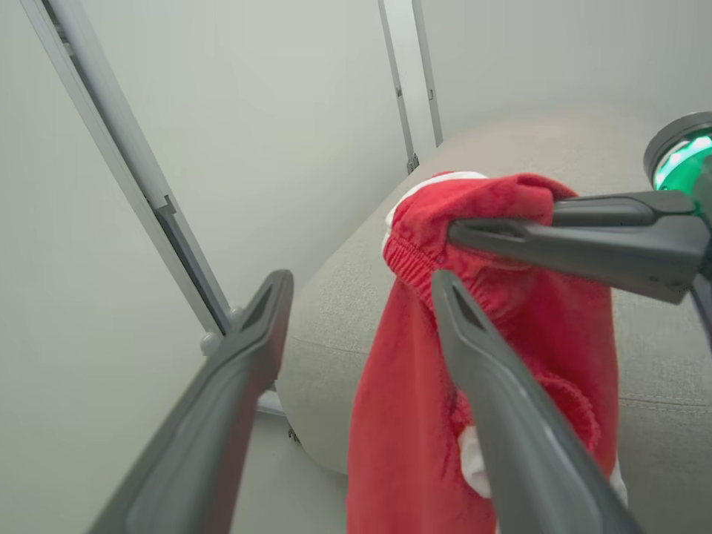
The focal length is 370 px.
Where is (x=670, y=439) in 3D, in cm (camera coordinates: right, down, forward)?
(23.8, 13.1, 25.6)

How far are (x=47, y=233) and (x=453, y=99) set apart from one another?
1.25 m

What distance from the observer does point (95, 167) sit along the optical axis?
1.763ft

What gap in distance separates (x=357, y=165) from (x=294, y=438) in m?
0.81

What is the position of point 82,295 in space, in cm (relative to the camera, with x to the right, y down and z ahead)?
(-39.5, 4.1, 53.2)

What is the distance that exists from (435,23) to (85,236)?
3.974 ft

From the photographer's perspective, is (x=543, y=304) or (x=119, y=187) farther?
(x=119, y=187)

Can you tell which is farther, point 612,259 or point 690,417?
point 690,417

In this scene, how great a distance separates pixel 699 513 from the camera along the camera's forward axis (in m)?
0.26

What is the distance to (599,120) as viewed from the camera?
78.0cm

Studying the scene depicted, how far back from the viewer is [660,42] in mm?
874

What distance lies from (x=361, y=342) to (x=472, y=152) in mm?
577

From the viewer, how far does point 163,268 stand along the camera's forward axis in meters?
0.64

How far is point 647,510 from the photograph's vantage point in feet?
0.91

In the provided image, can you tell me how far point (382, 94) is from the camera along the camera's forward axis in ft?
4.25

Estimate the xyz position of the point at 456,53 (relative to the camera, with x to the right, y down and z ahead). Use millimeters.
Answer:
(346, -735, 1189)

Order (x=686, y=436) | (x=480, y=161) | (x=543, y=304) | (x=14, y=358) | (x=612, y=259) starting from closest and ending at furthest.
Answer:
(x=612, y=259) → (x=543, y=304) → (x=686, y=436) → (x=14, y=358) → (x=480, y=161)

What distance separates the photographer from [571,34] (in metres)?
0.97

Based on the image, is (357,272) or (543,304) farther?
(357,272)

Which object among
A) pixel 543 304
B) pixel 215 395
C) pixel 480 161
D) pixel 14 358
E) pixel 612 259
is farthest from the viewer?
pixel 480 161

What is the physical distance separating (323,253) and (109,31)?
65.3 cm

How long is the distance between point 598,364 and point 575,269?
58 mm

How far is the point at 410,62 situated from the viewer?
130.8 cm
